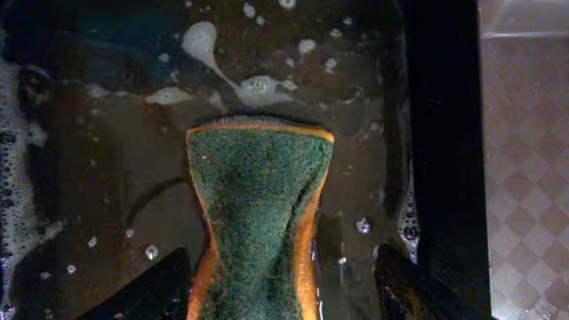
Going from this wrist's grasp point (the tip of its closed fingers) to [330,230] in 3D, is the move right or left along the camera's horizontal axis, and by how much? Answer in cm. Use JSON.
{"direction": "right", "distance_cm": 2.0}

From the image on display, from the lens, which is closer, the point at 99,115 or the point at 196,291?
the point at 196,291

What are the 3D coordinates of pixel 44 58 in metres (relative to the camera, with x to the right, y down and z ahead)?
(-0.101, -0.043, 0.119)

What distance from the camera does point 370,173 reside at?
0.128m

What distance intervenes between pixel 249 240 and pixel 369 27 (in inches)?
4.18

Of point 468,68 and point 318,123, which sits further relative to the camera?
point 318,123

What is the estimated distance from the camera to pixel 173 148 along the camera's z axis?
0.123 m

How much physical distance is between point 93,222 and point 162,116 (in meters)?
0.052

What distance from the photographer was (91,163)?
12.0 centimetres

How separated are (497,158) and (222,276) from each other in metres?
0.138

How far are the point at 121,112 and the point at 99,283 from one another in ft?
0.236

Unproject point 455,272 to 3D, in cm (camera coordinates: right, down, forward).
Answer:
(6.5, 4.3, 10.9)

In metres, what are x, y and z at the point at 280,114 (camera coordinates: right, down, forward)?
(-0.002, -0.020, 0.126)

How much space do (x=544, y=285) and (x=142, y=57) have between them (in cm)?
21.5

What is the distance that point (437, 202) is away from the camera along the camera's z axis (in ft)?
0.383

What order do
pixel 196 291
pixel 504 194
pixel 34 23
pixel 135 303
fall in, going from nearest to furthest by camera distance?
1. pixel 135 303
2. pixel 196 291
3. pixel 34 23
4. pixel 504 194

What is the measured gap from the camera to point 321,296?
0.405ft

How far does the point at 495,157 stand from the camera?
139mm

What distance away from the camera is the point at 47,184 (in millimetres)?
118

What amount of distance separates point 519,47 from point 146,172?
187 millimetres

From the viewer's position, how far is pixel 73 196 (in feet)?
0.389

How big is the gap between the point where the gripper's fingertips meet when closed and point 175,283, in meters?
0.033

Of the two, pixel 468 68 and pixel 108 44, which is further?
pixel 108 44

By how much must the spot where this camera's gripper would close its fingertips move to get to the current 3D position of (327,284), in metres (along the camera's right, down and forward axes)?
(0.019, 0.020, 0.028)

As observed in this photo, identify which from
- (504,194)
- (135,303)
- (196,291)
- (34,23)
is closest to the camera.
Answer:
(135,303)

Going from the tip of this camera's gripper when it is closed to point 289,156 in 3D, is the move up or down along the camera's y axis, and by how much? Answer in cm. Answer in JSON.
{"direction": "up", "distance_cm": 3.5}

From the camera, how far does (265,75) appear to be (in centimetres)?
12.6
